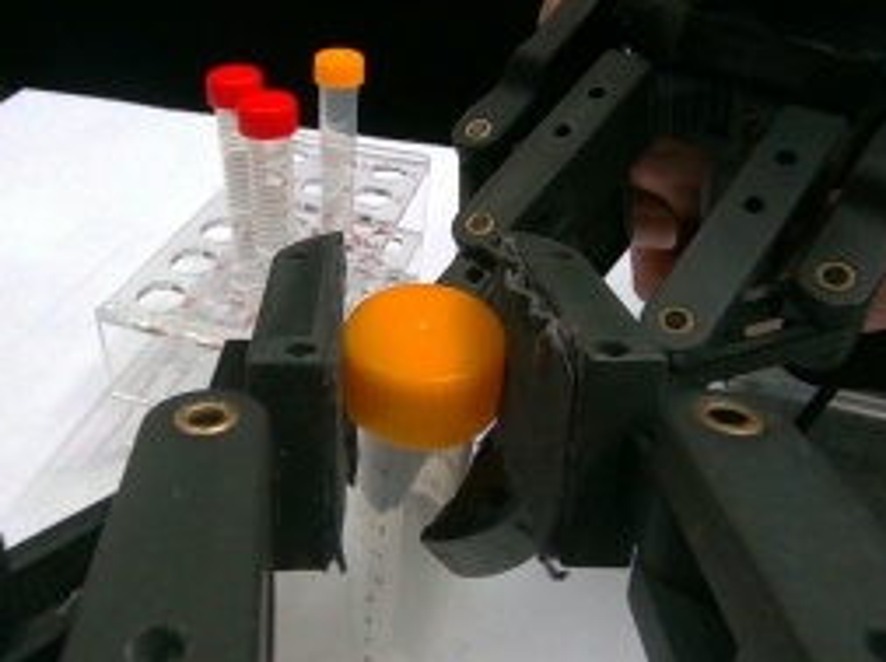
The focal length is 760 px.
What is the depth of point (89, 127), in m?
0.545
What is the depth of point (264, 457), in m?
0.065
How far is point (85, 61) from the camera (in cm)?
126.0
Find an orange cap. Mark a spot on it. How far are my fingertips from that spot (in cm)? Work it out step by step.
Where the fingertips would meet: pixel (414, 324), depth ≈ 11.4 cm
Orange cap: pixel (425, 334), depth ≈ 9.0 cm
Forward = object depth − fingertip depth = 9.0 − 11.4 = -2.4 cm
Right of the fingertips ≈ -0.1 cm
Down from the fingertips ≈ 0.0 cm
Total distance = √(forward² + right² + down²) = √((-2.4)² + (-0.1)² + 0.0²) = 2.4 cm
